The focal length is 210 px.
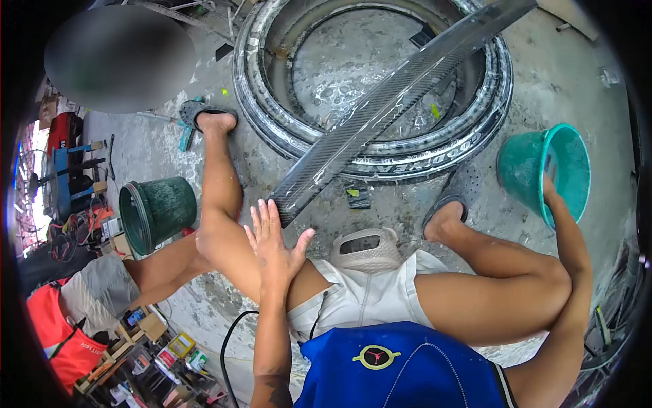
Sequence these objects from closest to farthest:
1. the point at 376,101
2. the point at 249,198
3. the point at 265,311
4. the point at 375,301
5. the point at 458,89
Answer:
the point at 376,101, the point at 265,311, the point at 375,301, the point at 458,89, the point at 249,198

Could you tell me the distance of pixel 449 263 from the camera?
0.627m

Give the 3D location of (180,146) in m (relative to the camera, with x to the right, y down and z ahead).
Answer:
(-0.663, -0.292, 0.690)

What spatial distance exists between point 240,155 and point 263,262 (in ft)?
1.578

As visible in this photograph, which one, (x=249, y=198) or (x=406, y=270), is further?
(x=249, y=198)

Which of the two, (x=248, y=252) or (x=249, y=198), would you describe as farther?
(x=249, y=198)

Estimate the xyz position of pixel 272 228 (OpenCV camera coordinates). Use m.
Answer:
(-0.117, 0.028, 0.389)

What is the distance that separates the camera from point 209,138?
1.764 feet

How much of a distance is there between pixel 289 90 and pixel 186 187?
0.615 m

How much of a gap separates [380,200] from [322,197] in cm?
18.3

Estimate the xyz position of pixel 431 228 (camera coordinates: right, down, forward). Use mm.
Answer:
(279, 41, 549)

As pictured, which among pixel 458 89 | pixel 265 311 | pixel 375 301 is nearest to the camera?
pixel 265 311

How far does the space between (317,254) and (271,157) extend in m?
0.372

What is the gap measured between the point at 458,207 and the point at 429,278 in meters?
0.246

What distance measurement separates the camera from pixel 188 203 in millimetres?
757

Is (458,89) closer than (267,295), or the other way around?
(267,295)

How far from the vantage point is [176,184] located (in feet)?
2.312

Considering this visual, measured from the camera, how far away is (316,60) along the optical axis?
0.535 metres

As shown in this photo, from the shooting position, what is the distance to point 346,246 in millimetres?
698

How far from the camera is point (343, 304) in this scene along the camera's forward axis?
396mm

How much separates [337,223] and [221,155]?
0.428 metres

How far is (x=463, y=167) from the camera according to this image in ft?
1.637

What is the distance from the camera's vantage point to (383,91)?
1.034 ft
